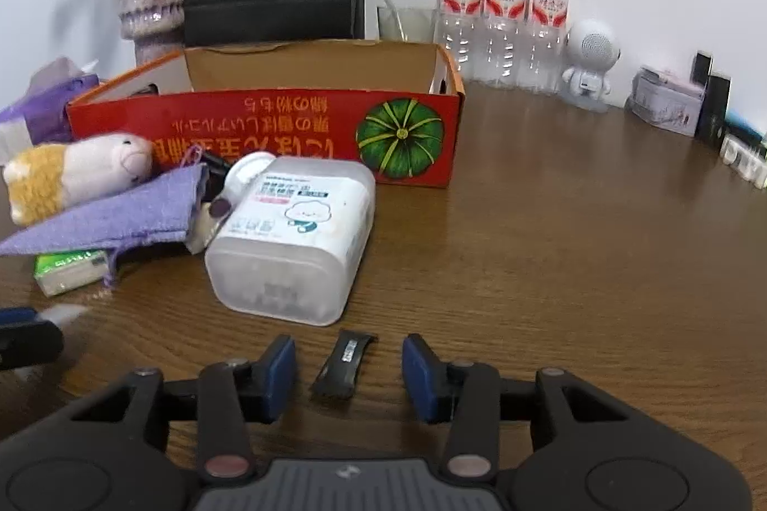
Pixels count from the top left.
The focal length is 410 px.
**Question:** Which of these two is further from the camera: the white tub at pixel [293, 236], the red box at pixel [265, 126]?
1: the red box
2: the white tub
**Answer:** 1

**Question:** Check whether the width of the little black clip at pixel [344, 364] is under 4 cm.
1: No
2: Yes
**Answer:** 2

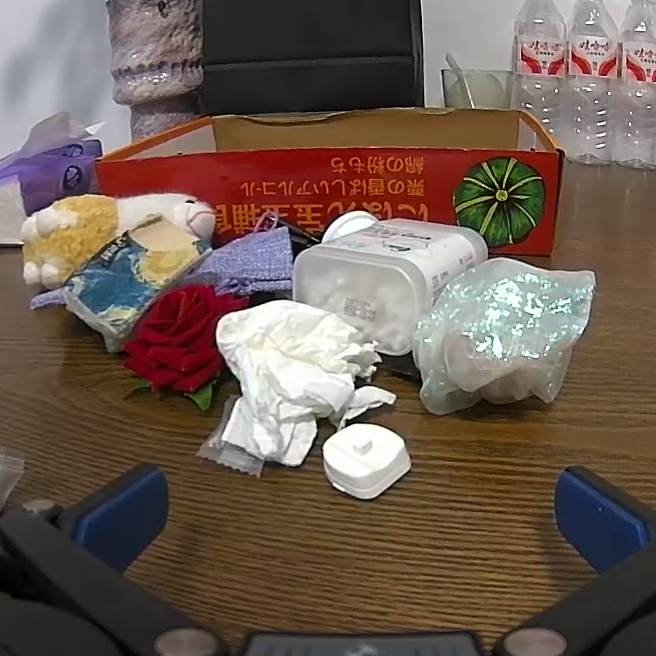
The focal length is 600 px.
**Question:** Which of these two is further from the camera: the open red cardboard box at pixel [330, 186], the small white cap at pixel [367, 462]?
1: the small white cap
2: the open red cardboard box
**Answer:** 2

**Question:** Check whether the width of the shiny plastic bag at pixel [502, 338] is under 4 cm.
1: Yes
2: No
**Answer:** 2

